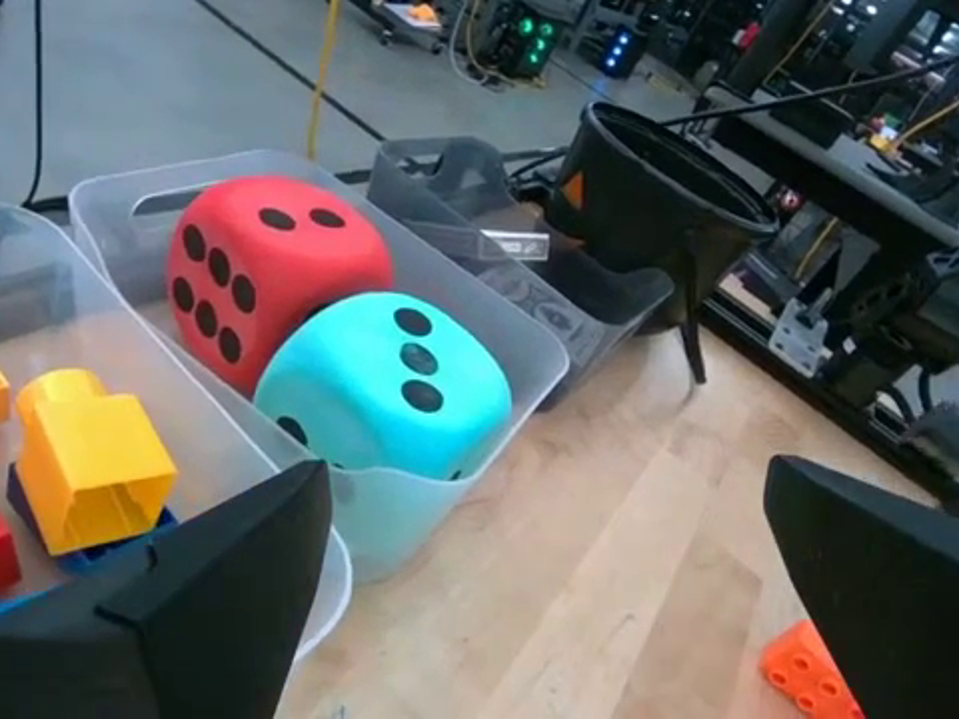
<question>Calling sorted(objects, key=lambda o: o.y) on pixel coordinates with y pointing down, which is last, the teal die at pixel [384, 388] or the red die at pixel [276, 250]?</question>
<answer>The teal die</answer>
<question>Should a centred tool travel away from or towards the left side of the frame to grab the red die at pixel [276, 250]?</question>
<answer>Towards</answer>
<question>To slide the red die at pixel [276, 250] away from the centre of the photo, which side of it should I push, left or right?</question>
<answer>Right</answer>
